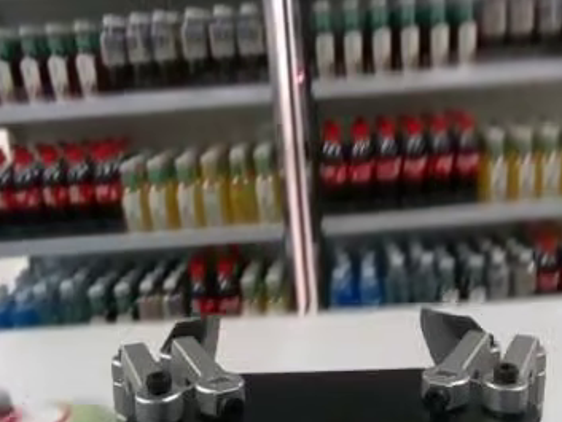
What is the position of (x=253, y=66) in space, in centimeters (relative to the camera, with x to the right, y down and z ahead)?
(-6.7, -37.8, 142.9)

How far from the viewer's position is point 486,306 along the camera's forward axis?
0.592m

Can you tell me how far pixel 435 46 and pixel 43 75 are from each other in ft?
3.352

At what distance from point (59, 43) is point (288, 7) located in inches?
24.23

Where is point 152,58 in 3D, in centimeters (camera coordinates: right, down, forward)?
(-32.9, -39.2, 143.0)

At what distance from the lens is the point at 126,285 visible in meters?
1.533

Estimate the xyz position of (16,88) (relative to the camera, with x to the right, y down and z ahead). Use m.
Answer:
(-0.688, -0.318, 1.478)

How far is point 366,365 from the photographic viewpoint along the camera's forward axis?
49.6 cm

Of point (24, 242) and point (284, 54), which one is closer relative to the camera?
point (284, 54)

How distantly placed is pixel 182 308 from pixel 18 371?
3.058 feet

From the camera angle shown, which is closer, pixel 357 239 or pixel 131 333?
pixel 131 333

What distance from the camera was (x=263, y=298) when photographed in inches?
58.29

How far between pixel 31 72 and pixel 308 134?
74.4 centimetres

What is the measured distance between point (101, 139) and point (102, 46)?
1.238ft

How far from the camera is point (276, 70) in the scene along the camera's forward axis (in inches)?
50.58

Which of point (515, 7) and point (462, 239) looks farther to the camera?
point (462, 239)

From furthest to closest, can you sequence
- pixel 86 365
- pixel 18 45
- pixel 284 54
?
pixel 18 45 → pixel 284 54 → pixel 86 365

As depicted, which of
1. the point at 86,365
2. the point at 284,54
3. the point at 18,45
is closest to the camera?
the point at 86,365

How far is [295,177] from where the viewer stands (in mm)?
1316

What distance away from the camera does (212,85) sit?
1.446 metres

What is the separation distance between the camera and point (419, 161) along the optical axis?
4.506 ft

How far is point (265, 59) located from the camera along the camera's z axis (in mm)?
1426

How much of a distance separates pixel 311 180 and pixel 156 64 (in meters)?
0.510
